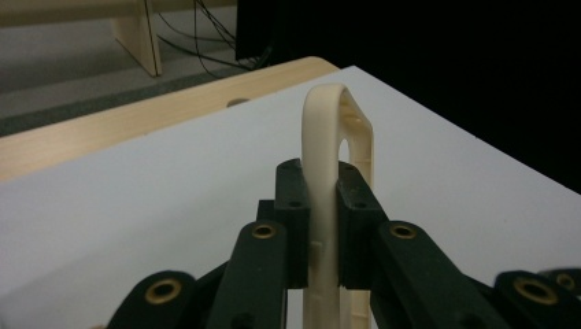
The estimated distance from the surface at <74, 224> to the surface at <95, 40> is 202.0 centimetres.
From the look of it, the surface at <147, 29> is 144.9 centimetres from the camera.
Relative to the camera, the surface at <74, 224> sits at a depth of 25.9 centimetres.
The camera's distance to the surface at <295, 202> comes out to 8.0 centimetres.
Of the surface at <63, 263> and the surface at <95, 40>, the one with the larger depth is the surface at <95, 40>.
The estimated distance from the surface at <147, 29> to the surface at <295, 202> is 168.1 centimetres.
